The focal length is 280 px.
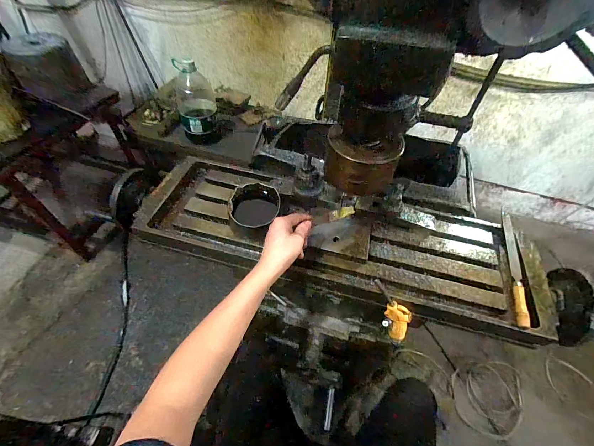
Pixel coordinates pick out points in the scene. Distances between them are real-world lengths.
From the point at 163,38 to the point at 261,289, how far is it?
6.786ft

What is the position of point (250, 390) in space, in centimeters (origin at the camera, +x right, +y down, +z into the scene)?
(-9.7, 35.3, 59.0)

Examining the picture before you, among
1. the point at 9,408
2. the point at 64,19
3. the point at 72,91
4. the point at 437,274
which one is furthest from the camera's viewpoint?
the point at 64,19

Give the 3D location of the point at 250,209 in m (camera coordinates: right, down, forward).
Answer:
(-0.097, -0.029, 0.587)

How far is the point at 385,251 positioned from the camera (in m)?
0.56

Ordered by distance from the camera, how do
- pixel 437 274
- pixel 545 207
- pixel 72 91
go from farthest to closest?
pixel 545 207, pixel 72 91, pixel 437 274

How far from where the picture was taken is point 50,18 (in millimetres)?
1504

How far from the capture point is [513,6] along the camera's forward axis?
0.767 ft

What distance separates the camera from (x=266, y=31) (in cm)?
152.2

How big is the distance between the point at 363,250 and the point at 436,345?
3.372ft

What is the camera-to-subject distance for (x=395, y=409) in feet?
1.99

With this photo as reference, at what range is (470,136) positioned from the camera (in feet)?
5.20

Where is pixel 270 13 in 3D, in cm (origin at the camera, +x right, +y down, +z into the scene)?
(-13.7, -108.1, 143.9)

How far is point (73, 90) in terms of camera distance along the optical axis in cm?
126.1

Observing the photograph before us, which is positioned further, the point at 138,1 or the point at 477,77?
the point at 138,1

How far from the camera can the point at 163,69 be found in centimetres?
192.5

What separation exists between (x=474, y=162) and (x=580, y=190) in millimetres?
572

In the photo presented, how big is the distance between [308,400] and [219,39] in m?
1.85

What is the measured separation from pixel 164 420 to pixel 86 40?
217.6cm

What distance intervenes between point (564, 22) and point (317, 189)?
0.39 m

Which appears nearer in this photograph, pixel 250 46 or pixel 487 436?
pixel 487 436

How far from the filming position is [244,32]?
1567 millimetres

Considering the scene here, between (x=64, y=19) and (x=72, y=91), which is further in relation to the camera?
(x=64, y=19)
